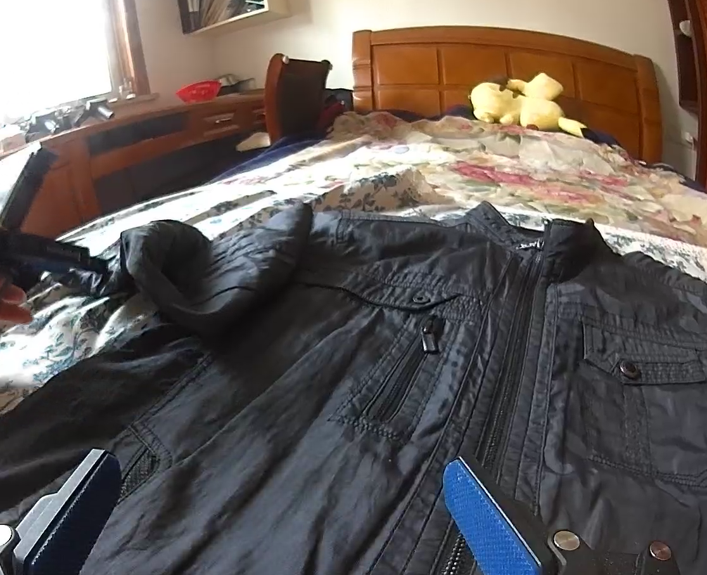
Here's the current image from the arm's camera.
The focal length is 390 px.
How much extra distance from the camera does the wooden headboard at (502, 68) have compared with the zipper at (515, 328)? Don't use digits.
Answer:
one hundred sixteen centimetres
Find the distance between the spot at (521, 103) and the camera. Don't use digits.
Answer:
one hundred thirty-three centimetres
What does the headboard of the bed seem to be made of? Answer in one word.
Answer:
Wood
Which one is more in the foreground, the spot at (440, 560) or the spot at (33, 139)?
Answer:
the spot at (440, 560)
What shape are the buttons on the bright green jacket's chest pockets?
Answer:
The buttons are round, but the jacket is black rather than bright green.
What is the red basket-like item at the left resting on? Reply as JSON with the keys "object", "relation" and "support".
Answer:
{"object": "red basket-like item", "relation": "on", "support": "desk"}
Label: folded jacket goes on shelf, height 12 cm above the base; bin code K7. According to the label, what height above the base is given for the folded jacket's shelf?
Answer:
12 cm
Now find how far the spot at (521, 103) is from the wooden headboard at (502, 68). Don't use digits.
Answer:
twenty-five centimetres
